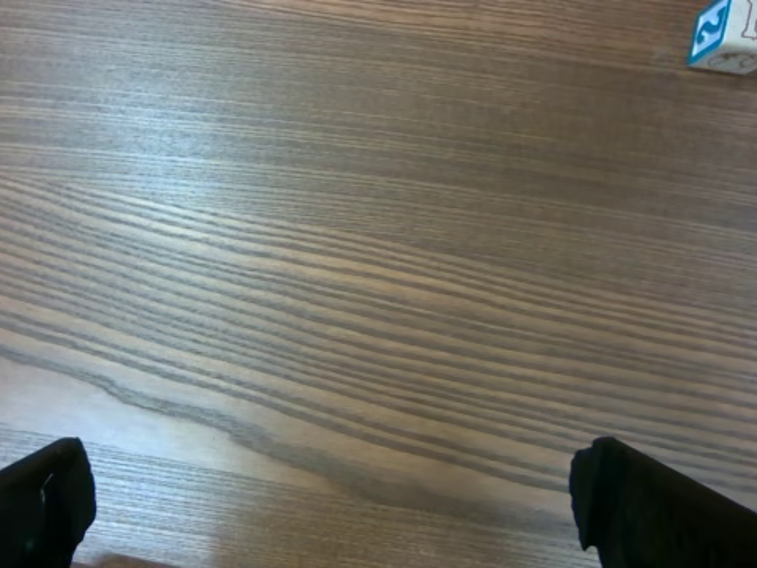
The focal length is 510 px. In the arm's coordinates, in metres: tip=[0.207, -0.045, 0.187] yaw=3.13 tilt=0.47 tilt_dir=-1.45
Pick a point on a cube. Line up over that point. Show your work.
Cube: at (743, 26)
Spot straight below the gripper: (362, 347)
Error right in the picture ~ 0.188 m
Error up in the picture ~ 0.165 m
Picture right, in the arm's axes = (cos(yaw), sin(yaw)) = (cos(3.13), sin(3.13)) = (-1.000, 0.012)
Picture up, in the arm's axes = (-sin(yaw), cos(yaw)) = (-0.012, -1.000)
Move = error right * picture right + error up * picture up = 0.188 * (-1.000, 0.012) + 0.165 * (-0.012, -1.000) = (-0.190, -0.163) m
Target = tip + move = (0.207, -0.045) + (-0.190, -0.163) = (0.017, -0.208) m
Length of the move = sqrt((-0.190)**2 + (-0.163)**2) = 0.250 m
Lined up before the move (within 0.02 m)? 0.250 >= 0.02, so no
